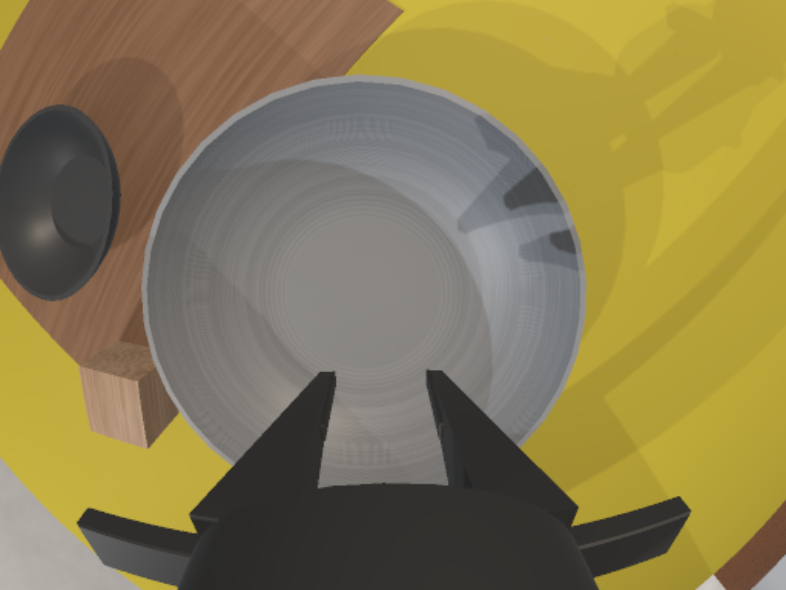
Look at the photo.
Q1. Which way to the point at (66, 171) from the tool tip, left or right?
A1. left

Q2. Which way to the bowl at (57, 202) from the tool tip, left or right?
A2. left

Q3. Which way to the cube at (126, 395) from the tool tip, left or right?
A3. left

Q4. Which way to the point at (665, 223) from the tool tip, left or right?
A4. right

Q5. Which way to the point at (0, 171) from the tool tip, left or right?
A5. left

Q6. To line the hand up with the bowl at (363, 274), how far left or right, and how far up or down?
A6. 1 centimeter left, 2 centimeters up

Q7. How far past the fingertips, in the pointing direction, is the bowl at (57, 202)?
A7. 8 centimeters

